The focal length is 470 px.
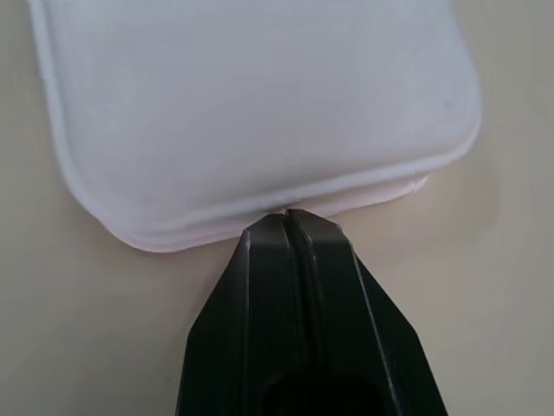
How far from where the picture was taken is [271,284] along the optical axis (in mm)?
66

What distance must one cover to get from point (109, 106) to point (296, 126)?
3.7cm

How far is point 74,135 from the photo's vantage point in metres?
0.088

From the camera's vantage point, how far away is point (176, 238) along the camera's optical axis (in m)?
0.091

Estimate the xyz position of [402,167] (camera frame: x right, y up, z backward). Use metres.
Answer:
(0.025, 0.008, -0.094)

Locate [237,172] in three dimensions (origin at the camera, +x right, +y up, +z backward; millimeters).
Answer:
(-8, 7, -90)

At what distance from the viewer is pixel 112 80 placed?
9.1 centimetres

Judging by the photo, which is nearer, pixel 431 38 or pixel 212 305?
pixel 212 305

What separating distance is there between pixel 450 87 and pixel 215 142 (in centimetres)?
5.2

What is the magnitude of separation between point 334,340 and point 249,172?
4.1 cm

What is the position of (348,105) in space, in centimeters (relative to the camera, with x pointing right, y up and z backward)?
(1.4, 2.1, -9.6)

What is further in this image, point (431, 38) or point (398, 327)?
point (431, 38)

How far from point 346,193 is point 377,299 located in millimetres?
35

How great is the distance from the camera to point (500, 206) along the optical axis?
0.115 m

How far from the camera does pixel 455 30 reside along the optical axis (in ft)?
0.350

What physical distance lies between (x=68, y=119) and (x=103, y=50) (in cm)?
1.6

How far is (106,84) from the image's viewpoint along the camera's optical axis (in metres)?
0.091

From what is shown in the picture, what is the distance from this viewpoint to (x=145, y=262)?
0.100 meters

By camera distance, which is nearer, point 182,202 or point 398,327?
point 398,327

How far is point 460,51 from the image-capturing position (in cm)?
10.6
